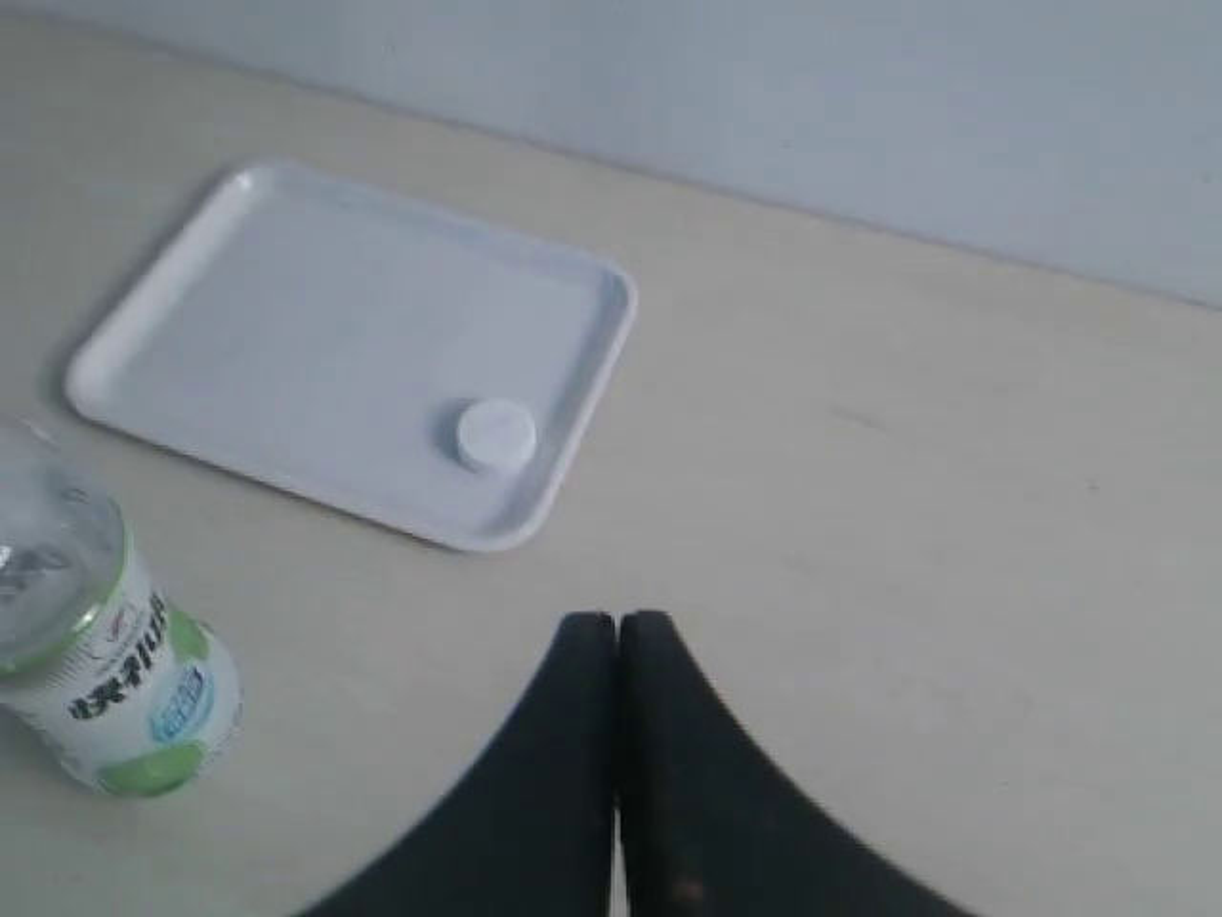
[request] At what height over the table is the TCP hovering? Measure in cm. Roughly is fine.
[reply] approx. 30 cm
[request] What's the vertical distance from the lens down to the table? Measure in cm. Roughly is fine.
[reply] approx. 42 cm
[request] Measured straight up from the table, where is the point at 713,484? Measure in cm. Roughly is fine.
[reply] approx. 0 cm
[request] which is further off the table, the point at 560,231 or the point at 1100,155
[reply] the point at 1100,155
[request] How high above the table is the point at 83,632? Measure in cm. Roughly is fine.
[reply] approx. 13 cm
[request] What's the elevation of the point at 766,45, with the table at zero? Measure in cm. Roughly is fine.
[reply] approx. 11 cm
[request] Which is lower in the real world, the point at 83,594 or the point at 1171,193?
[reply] the point at 1171,193
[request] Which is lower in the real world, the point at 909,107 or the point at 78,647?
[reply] the point at 909,107
